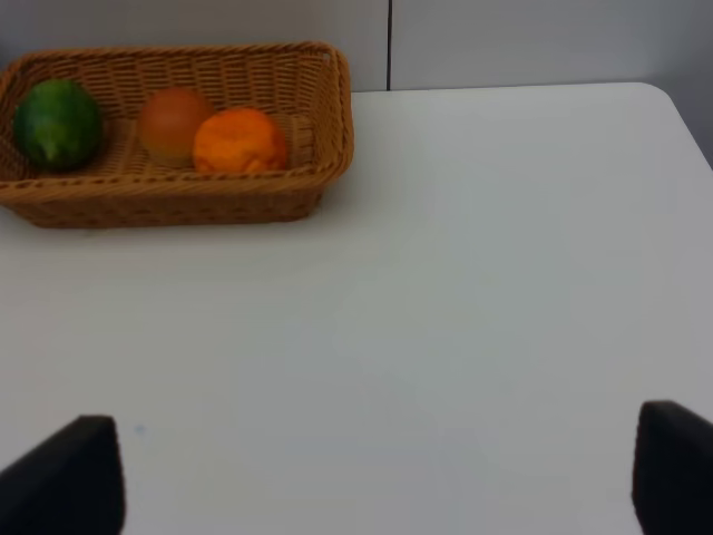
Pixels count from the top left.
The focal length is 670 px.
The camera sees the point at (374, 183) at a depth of 57.8 centimetres.
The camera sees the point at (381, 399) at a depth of 43.1 centimetres.
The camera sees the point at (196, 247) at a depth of 53.0 centimetres.
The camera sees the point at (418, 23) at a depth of 61.8 centimetres.
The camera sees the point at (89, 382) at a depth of 44.6 centimetres.
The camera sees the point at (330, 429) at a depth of 41.7 centimetres.
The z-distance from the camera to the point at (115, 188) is 47.3 centimetres.
